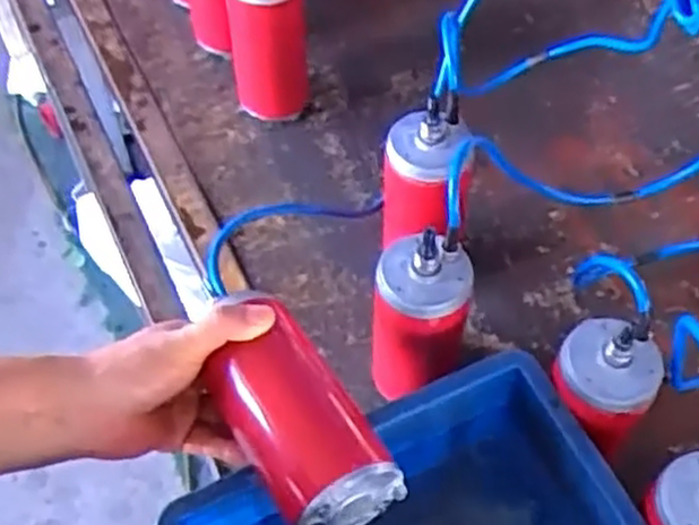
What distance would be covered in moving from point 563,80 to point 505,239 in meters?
0.262

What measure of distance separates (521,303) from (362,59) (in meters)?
0.450

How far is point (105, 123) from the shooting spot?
3.197 ft

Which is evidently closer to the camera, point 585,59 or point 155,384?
point 155,384

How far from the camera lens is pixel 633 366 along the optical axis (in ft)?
1.903

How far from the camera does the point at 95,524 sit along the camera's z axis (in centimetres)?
149.9

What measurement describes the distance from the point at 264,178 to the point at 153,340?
41.2 cm

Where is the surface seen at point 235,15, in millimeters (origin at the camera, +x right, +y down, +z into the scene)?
(-110, -242, 870)

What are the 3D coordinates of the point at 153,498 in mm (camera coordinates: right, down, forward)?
(-354, 428, 1526)

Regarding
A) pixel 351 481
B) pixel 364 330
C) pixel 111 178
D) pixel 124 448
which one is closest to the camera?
pixel 351 481

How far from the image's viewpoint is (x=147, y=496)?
1.532 metres

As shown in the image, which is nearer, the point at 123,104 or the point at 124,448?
the point at 124,448

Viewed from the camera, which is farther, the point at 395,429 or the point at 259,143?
the point at 259,143

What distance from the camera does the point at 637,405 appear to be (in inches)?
22.76

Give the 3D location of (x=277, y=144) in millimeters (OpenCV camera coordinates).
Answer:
(-77, -128, 950)

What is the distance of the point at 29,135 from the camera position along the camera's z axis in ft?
6.420

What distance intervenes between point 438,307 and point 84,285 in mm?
1401

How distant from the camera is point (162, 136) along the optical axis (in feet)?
3.116

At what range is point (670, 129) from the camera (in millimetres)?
983

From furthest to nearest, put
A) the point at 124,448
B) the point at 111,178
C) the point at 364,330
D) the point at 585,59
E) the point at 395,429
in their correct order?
the point at 585,59, the point at 111,178, the point at 364,330, the point at 395,429, the point at 124,448

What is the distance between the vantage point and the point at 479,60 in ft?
3.508

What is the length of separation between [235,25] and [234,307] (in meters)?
0.418

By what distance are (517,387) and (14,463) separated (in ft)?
1.154
